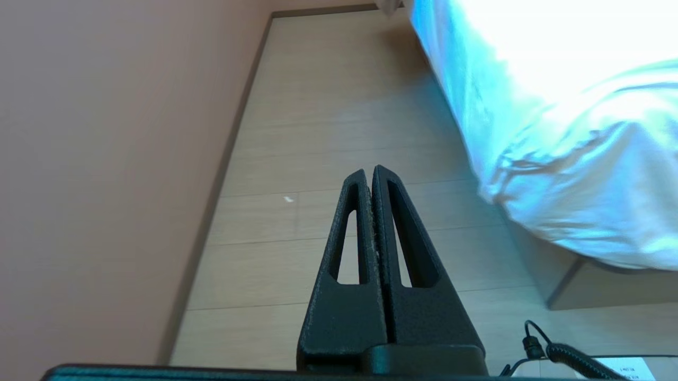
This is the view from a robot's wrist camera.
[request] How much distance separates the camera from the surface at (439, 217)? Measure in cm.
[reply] 103.3 cm.
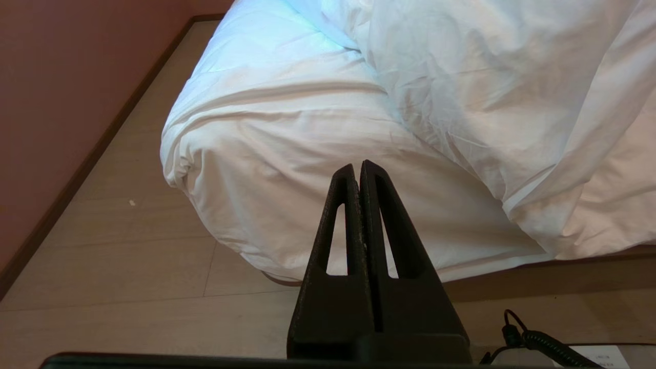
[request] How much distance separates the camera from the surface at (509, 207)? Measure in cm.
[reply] 33.6 cm.
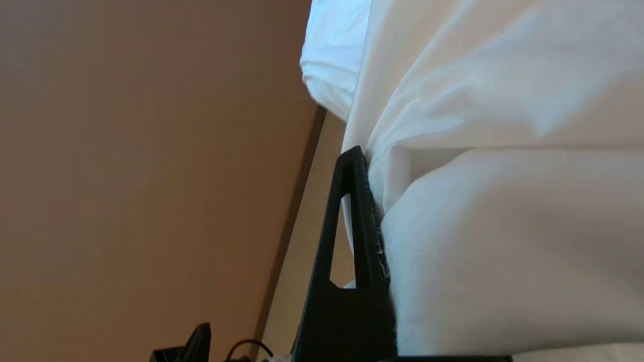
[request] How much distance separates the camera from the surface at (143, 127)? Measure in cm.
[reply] 131.5 cm.
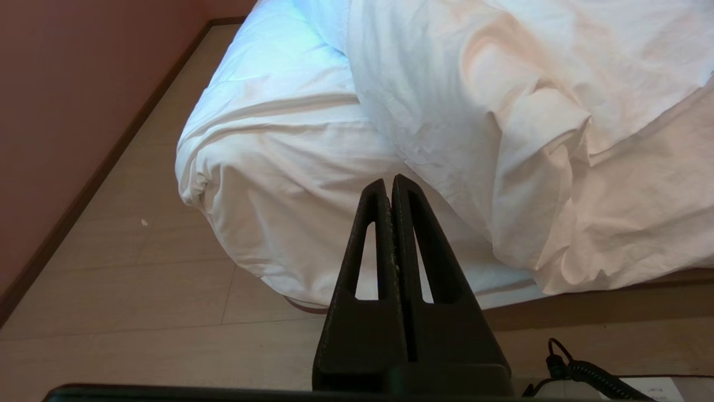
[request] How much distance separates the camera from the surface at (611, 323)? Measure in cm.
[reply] 80.4 cm.
